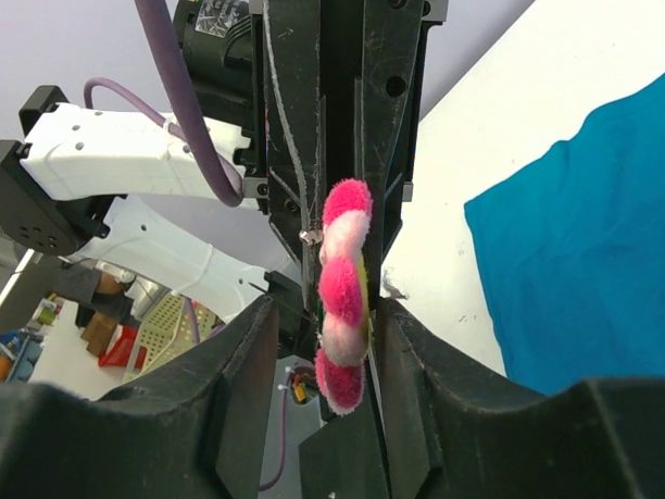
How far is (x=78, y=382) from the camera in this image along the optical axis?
259.3 centimetres

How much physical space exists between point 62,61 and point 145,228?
0.352 meters

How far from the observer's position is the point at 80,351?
8.814 feet

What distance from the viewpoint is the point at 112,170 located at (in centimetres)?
36.0

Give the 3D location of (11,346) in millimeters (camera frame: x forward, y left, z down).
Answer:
(2552, 1747, 527)

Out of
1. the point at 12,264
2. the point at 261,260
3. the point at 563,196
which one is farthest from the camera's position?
the point at 12,264

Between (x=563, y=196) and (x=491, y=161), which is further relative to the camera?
(x=491, y=161)

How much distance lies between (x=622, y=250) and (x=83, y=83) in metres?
0.699

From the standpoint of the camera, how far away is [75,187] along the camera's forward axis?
37.8 centimetres

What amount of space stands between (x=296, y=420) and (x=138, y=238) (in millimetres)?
336

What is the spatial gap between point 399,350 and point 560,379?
1.109ft

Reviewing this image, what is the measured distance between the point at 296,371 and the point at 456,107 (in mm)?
449

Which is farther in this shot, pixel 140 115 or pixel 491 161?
pixel 491 161

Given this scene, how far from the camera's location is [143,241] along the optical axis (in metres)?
0.464

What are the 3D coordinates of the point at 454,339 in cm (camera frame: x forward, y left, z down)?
(48.9, -12.7, 9.3)

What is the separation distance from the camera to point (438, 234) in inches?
23.14

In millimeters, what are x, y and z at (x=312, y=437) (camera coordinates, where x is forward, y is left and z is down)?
(596, 25, 237)

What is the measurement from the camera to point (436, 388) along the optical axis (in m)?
0.074

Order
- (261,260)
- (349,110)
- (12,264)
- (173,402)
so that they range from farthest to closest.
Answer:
(12,264)
(261,260)
(349,110)
(173,402)

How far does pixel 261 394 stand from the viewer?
0.105 metres

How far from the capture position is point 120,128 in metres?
0.360

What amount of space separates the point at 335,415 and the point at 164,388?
536 mm

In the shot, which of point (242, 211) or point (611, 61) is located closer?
point (611, 61)
